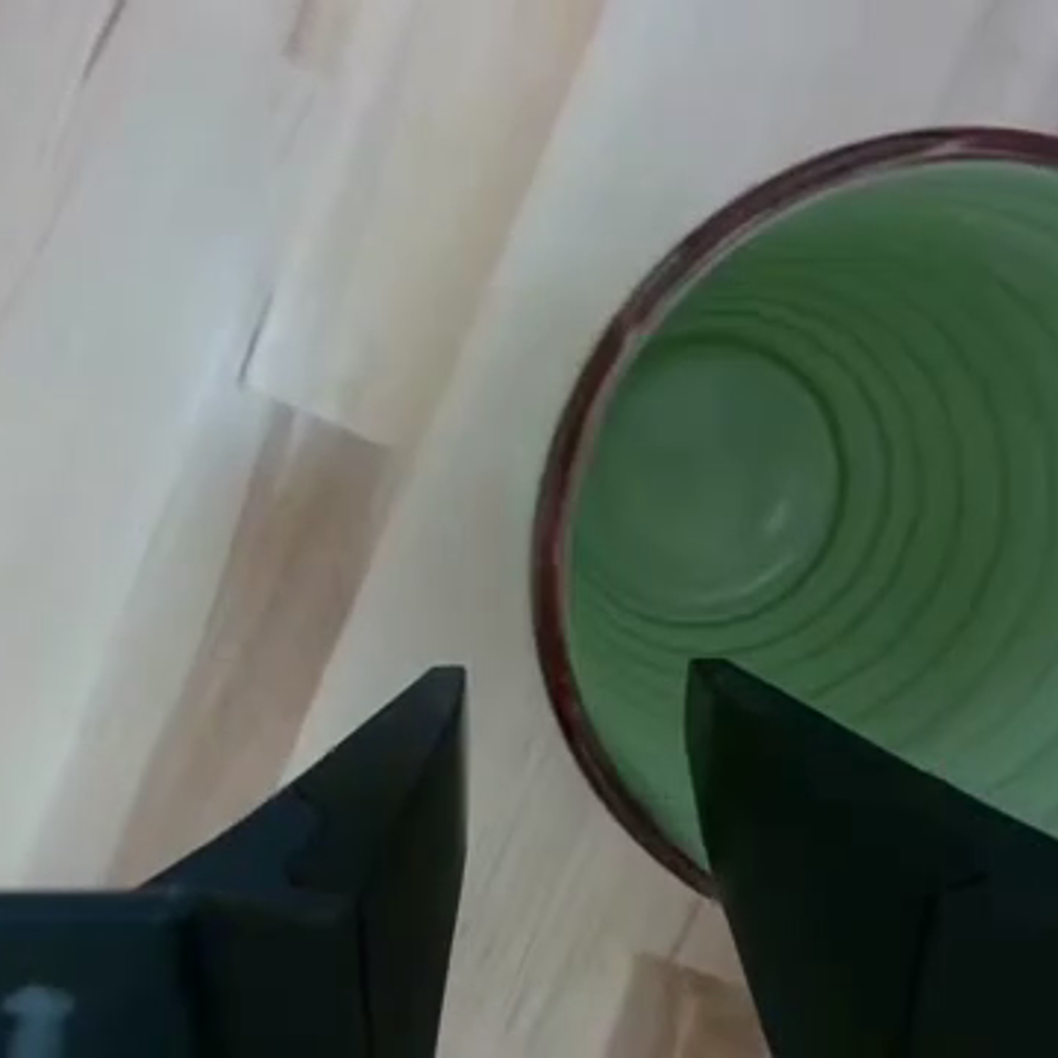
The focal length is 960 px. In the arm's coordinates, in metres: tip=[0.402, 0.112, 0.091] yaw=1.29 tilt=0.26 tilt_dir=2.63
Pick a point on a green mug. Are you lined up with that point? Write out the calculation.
Green mug: at (941, 474)
Going straight down, the gripper lands at: (508, 588)
Error right in the picture ≈ 0.072 m
Error up in the picture ≈ 0.024 m
Picture right, in the arm's axes = (cos(yaw), sin(yaw)) = (cos(1.29), sin(1.29)) = (0.277, 0.961)
Picture up, in the arm's axes = (-sin(yaw), cos(yaw)) = (-0.961, 0.277)
Move = error right × picture right + error up × picture up = 0.072 × (0.277, 0.961) + 0.024 × (-0.961, 0.277) = (-0.003, 0.076) m
New position = tip + move = (0.402, 0.112) + (-0.003, 0.076) = (0.399, 0.188) m
Distance to move = √((-0.003)² + 0.076²) = 0.076 m
Lined up (within 0.02 m)? 0.076 ≥ 0.02, so no
